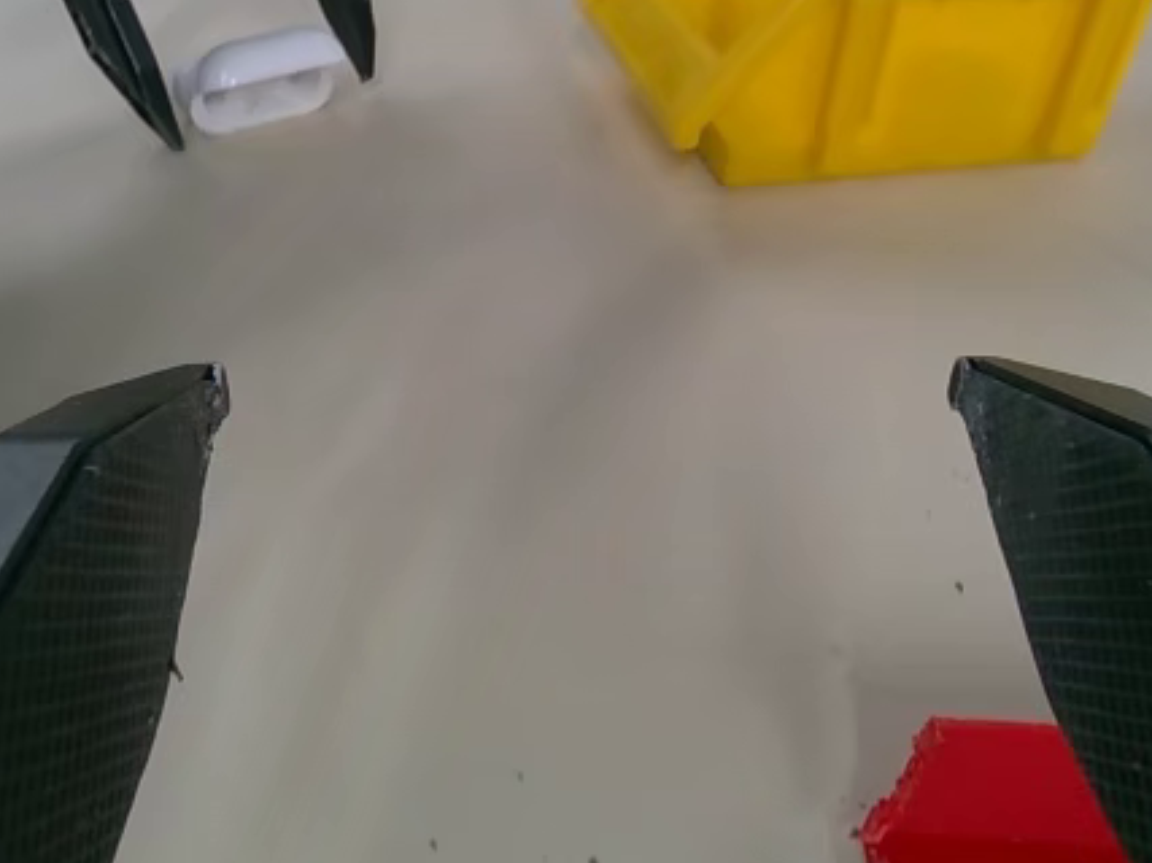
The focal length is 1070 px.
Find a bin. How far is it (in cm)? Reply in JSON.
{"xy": [810, 20], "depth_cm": 31.8}
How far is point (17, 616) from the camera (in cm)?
6.2
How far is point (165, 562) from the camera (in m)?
0.085
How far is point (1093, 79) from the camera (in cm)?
36.6
